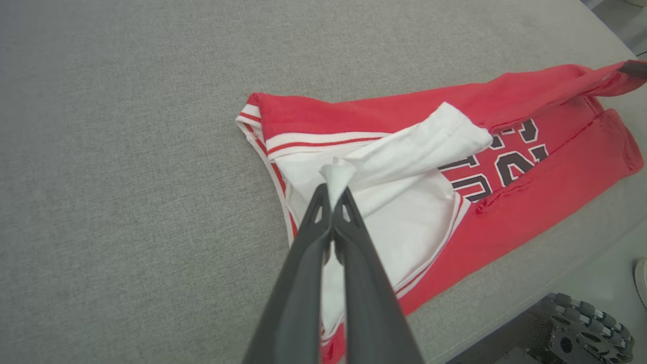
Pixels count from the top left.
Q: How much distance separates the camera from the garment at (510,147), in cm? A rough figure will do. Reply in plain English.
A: 25cm.
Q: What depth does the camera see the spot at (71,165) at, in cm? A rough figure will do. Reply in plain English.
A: Roughly 17cm from the viewpoint.
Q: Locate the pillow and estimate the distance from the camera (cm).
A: The camera can't see the pillow from here.
